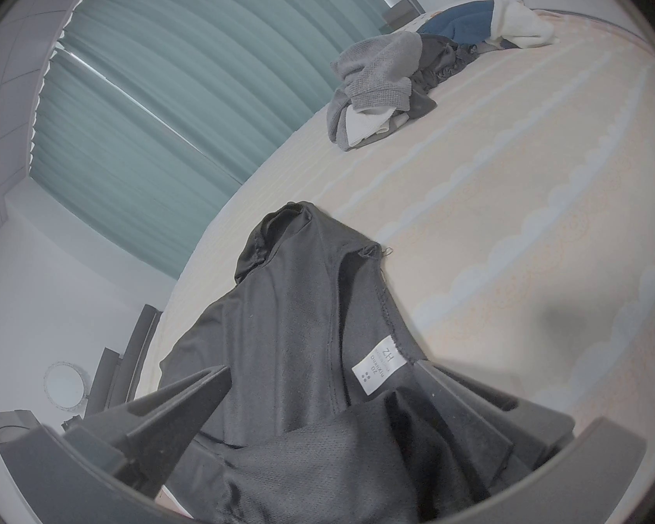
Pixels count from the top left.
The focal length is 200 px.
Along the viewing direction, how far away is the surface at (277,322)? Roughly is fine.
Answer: approximately 19 centimeters
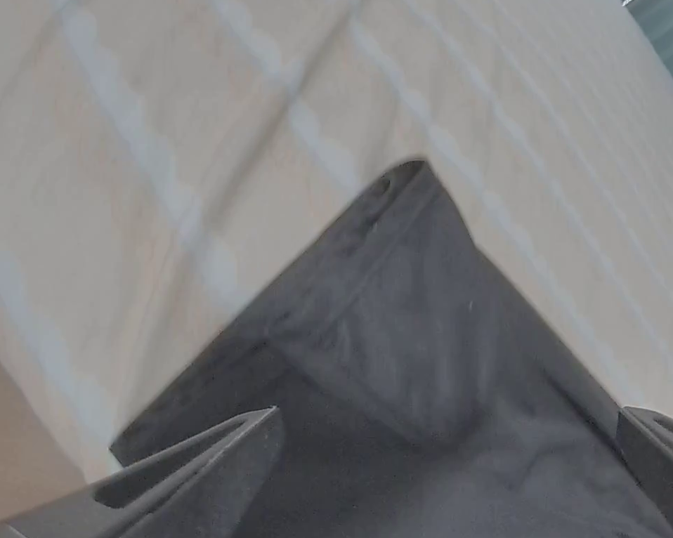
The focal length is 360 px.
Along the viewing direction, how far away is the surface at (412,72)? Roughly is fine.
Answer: approximately 22 centimeters
